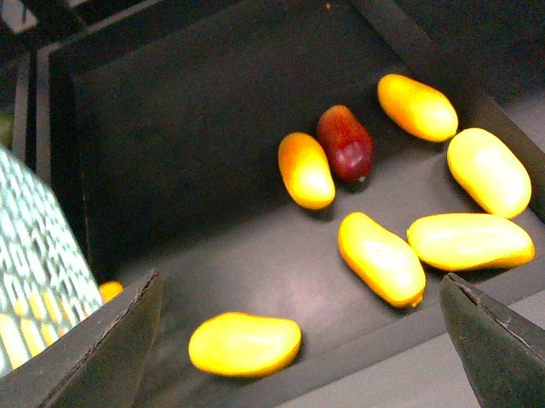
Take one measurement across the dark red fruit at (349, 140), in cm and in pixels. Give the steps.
Real size ~ 6.1 cm
Endpoints: (325, 152), (367, 132)
Size in pixels = sqrt((367 - 325)**2 + (152 - 132)**2) = 47 px
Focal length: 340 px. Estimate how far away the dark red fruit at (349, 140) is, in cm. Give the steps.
Depth = focal length * real size / size in pixels = 340 * 6.1 / 47 = 44.1 cm
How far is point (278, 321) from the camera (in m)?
0.350
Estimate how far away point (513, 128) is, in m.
0.369
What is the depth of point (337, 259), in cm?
40.2
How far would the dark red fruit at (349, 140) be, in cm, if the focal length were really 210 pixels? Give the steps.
Depth = focal length * real size / size in pixels = 210 * 6.1 / 47 = 27.3 cm
